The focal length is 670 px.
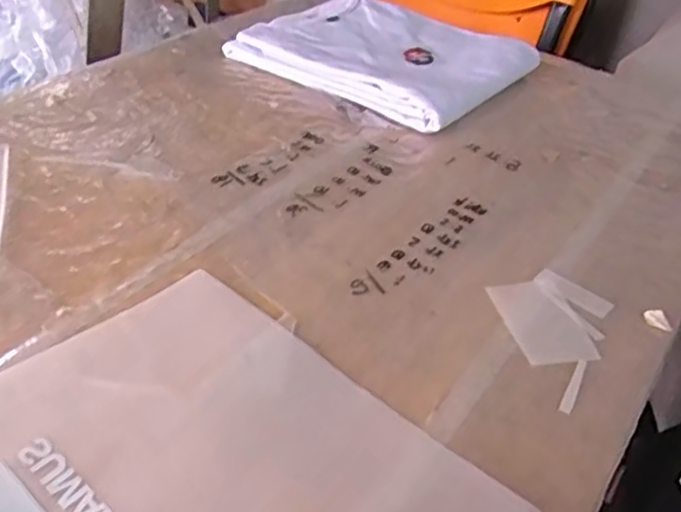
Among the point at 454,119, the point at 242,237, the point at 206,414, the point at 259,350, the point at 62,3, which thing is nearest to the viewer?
the point at 206,414

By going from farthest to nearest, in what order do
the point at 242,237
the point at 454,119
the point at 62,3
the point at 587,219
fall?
the point at 62,3 > the point at 454,119 > the point at 587,219 > the point at 242,237

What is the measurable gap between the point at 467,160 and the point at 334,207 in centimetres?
14.2

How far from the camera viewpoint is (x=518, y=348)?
1.315 feet

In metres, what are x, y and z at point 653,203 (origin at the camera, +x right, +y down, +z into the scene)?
(0.249, -0.042, 0.538)

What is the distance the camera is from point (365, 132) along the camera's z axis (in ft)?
1.94

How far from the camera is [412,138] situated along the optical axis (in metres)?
0.59

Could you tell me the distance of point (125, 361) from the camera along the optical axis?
0.36 metres

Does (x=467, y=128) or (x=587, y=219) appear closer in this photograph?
(x=587, y=219)

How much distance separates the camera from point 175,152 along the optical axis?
0.54 meters

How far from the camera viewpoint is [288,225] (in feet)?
1.57

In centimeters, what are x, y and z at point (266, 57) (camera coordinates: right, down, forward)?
(-7.5, -20.1, 67.3)

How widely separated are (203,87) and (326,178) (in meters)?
0.19

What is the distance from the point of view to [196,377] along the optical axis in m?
0.36

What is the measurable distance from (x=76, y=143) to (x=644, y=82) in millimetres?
612

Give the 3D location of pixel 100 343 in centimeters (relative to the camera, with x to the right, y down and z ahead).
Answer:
(-13.3, 4.9, 36.9)

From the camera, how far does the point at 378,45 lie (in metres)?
0.71

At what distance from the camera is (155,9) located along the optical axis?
134.6cm

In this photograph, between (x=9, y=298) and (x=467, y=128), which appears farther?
(x=467, y=128)

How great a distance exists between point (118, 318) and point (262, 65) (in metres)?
0.37

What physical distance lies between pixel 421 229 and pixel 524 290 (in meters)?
0.09

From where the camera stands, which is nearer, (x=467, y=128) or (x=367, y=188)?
(x=367, y=188)

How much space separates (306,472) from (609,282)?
0.25m
